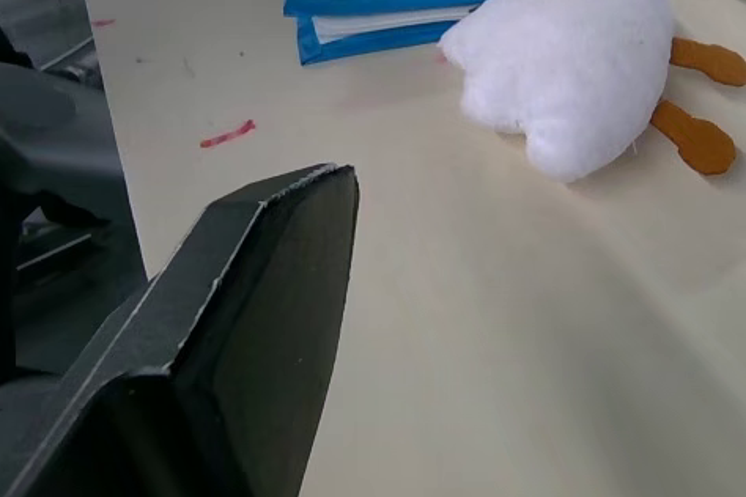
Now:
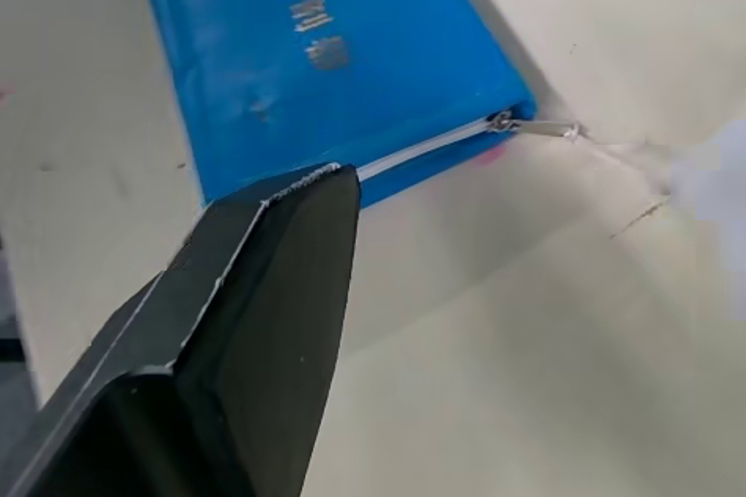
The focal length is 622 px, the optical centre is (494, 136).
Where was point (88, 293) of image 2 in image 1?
[164, 130]
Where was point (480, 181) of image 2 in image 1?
[440, 74]
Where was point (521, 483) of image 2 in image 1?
[448, 231]
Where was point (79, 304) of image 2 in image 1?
[157, 135]
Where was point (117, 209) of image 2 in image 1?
[187, 85]
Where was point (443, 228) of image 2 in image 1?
[411, 99]
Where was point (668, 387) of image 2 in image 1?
[555, 182]
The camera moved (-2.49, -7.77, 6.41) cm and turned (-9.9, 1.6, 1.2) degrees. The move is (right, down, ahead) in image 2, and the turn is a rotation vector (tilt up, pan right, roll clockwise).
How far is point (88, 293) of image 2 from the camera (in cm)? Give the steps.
Same point in image 1: (164, 130)
Lens distortion: small
Without the rotation = (164, 130) rotated by (9.9, -1.6, -1.2) degrees = (135, 28)
Shift in y = 28 - 293 = -265 px
Pixels from centre = 28 - 136 = -108 px
Depth = (focal length × move down - pixels from centre × move ahead) / shift = (622 × (-7.77) - (-108) × 6.41) / (-265) = (-4832.94 - (-692.28)) / (-265) = -4140.66 / (-265) = 15.6 cm
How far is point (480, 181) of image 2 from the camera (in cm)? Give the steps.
Same point in image 1: (440, 74)
Lens distortion: small
Without the rotation = (440, 74) rotated by (9.9, -1.6, -1.2) degrees = (418, -37)
Shift in y = -37 - 181 = -218 px
Pixels from centre = -37 - 136 = -173 px
Depth = (focal length × move down - pixels from centre × move ahead) / shift = (622 × (-7.77) - (-173) × 6.41) / (-218) = (-4832.94 - (-1108.93)) / (-218) = -3724.01 / (-218) = 17.1 cm
